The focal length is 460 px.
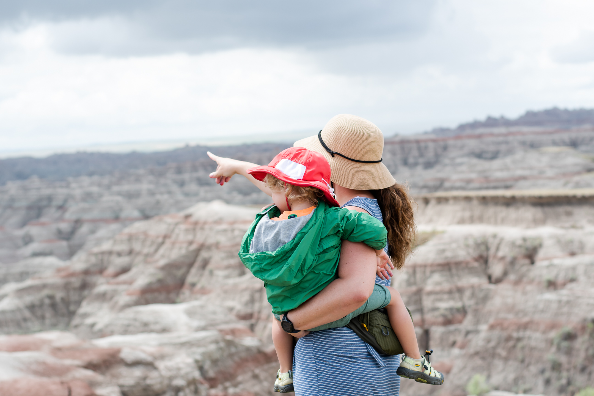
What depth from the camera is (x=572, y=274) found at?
78.8ft

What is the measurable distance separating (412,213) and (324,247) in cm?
92

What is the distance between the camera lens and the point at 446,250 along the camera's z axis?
1191 inches

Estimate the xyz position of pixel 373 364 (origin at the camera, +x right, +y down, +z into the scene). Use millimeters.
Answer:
(421, 912, 2508)

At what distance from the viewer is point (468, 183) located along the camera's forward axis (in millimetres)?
71188

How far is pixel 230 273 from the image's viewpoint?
125 ft

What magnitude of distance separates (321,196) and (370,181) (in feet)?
1.65

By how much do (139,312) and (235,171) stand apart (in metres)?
20.2

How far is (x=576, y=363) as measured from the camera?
19797mm

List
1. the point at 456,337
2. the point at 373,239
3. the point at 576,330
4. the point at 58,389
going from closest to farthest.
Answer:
the point at 373,239 → the point at 58,389 → the point at 576,330 → the point at 456,337

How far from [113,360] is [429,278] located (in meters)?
21.7

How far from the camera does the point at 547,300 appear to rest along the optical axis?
22.5 metres

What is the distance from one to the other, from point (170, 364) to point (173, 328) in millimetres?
6520

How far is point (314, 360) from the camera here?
244 centimetres

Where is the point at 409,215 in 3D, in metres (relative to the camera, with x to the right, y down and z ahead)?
(0.71, 0.11, 2.91)

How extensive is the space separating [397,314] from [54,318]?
4546 cm

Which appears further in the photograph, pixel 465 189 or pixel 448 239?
pixel 465 189

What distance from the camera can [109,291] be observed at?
4022 centimetres

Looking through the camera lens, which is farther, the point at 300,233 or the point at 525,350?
the point at 525,350

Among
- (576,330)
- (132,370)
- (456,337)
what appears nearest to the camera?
(132,370)

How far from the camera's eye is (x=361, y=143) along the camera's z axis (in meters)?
2.83

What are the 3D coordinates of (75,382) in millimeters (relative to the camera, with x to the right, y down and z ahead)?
(-5226, 4355, 10812)

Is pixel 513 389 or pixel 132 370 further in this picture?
pixel 513 389
